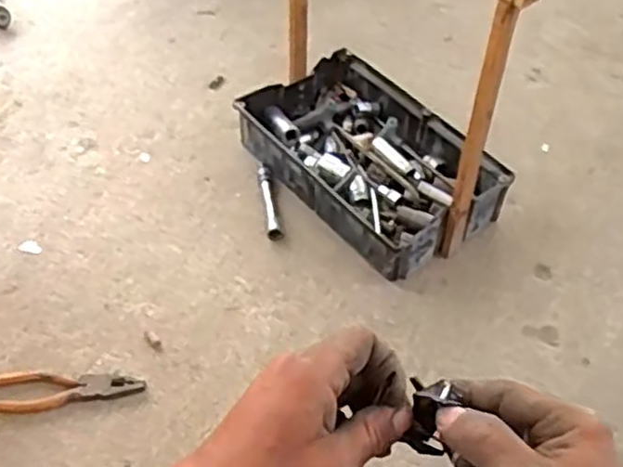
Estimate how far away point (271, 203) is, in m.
0.977
